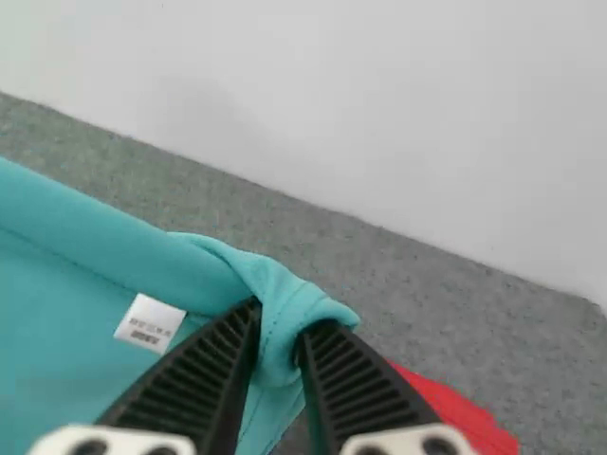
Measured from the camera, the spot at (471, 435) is 37 centimeters away.
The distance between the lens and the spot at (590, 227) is 57 centimeters.
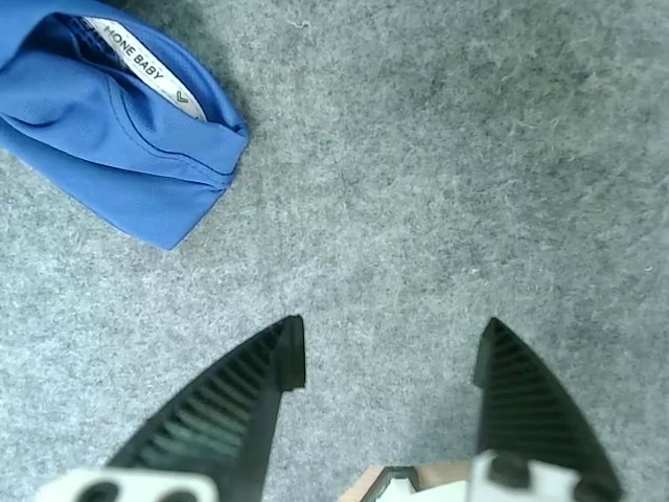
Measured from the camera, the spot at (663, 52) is 18 centimeters away.
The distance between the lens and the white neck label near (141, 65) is 17 centimeters.
